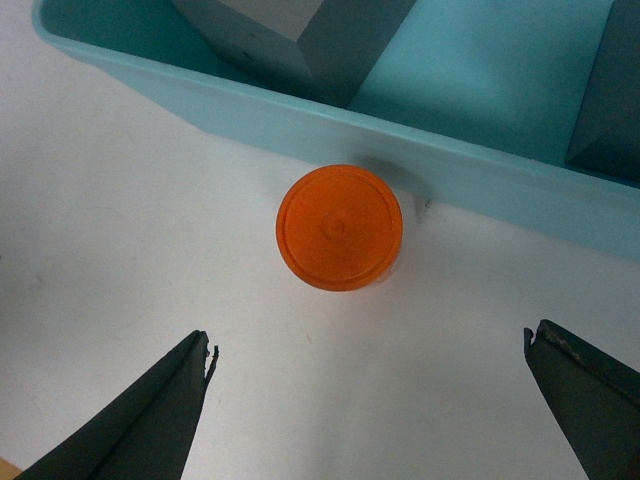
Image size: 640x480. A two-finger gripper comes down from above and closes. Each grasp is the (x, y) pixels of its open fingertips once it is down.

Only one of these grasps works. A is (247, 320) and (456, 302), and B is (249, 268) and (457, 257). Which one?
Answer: B

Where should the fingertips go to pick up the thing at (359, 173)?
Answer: [[266, 242], [434, 242]]

